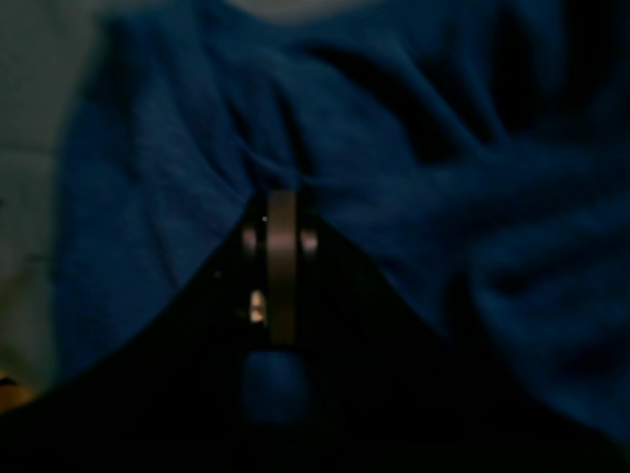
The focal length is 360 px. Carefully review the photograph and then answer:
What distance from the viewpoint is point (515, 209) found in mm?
118

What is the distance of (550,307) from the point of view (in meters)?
0.112

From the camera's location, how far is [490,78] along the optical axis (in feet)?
0.403

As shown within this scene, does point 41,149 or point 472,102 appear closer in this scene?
point 472,102

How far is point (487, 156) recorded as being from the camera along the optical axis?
122mm

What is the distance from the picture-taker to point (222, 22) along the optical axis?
0.172 meters

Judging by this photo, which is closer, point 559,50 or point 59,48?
point 559,50

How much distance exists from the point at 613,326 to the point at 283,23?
0.535 feet

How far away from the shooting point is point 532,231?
0.115 meters

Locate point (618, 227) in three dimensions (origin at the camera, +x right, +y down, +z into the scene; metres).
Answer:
(0.086, -0.003, 0.108)

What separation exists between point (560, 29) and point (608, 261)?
2.78 inches

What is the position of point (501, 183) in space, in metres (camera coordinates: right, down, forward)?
(0.059, -0.017, 0.118)

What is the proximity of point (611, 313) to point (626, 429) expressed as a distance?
0.106 feet

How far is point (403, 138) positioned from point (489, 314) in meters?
0.067

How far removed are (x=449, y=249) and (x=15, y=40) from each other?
35.6 centimetres

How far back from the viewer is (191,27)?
0.178m

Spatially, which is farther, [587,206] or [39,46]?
[39,46]

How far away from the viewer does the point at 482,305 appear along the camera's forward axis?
0.117m

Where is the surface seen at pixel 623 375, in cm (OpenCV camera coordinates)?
(8.7, 3.9, 10.6)

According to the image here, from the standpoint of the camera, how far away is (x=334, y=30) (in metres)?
0.145
